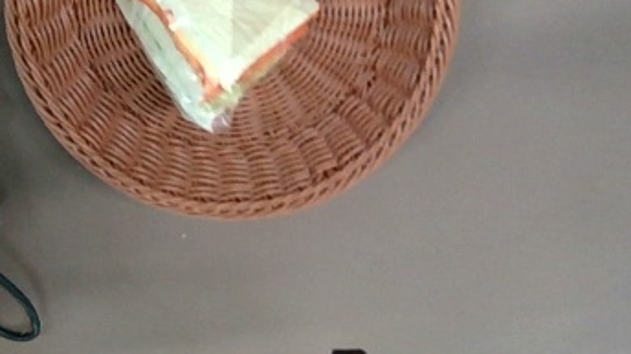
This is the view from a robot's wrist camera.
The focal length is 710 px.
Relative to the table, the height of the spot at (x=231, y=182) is 3.6 cm.
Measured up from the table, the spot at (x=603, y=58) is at 0.0 cm.
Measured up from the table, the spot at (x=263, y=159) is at 2.5 cm.
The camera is 51.2 cm above the table.
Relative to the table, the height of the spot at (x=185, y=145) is 1.6 cm.
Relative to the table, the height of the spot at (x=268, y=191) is 4.5 cm.
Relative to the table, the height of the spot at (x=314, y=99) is 1.6 cm.
